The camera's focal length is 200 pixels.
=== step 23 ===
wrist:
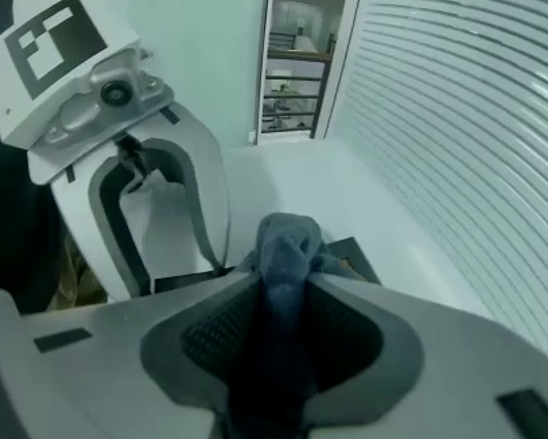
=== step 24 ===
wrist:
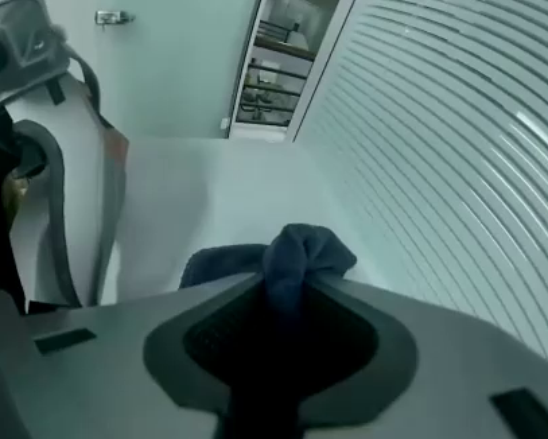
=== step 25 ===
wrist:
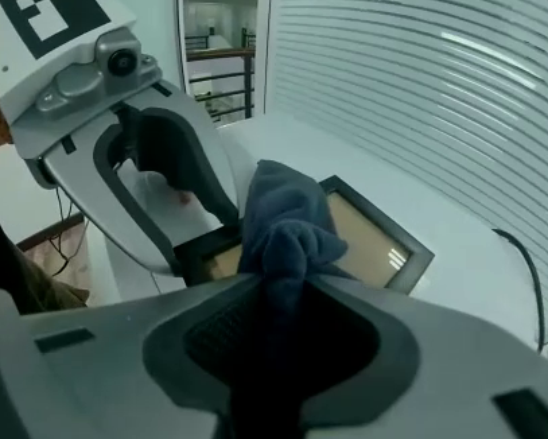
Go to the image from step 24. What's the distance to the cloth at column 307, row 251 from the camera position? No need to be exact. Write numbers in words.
Eleven centimetres
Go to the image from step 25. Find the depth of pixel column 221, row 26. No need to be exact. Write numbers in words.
One hundred ninety-three centimetres
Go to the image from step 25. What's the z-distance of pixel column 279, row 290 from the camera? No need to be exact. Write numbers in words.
Ten centimetres
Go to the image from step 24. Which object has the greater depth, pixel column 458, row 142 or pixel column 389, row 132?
Pixel column 389, row 132
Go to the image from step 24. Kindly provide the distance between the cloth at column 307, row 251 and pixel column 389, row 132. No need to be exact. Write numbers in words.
Thirty-two centimetres
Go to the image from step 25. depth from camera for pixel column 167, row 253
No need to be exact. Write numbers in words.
Ten centimetres
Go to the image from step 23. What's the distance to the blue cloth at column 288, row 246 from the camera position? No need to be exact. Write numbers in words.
Eleven centimetres
